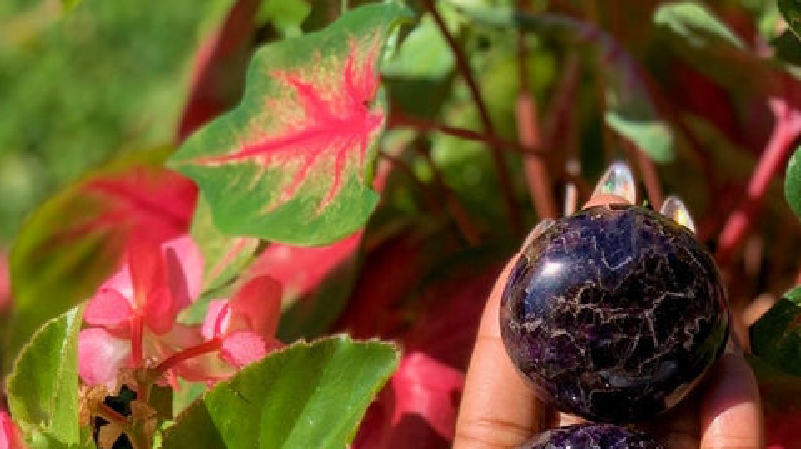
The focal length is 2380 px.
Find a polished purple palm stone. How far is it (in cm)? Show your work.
Position in the image: (613, 313)
Endpoints: (500, 313), (726, 313)
Apparent span = 726 − 500 = 226 px
Actual span ≈ 4.4 cm
Distance from the camera = focal length × actual span / apparent span = 2380 × 4.4 / 226 = 46.3 cm
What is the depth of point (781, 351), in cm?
45.1
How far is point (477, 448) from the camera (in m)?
0.486
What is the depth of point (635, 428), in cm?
48.0
